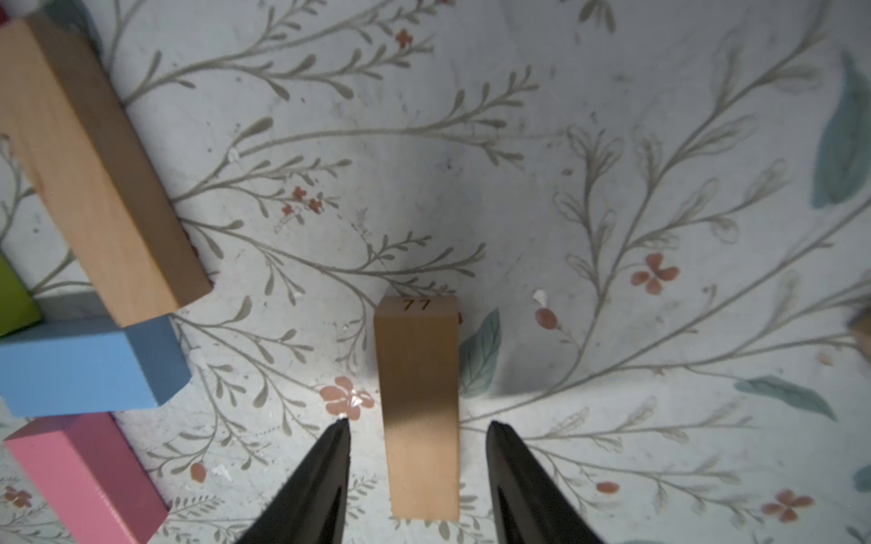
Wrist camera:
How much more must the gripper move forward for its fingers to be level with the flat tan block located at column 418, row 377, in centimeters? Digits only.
0.6

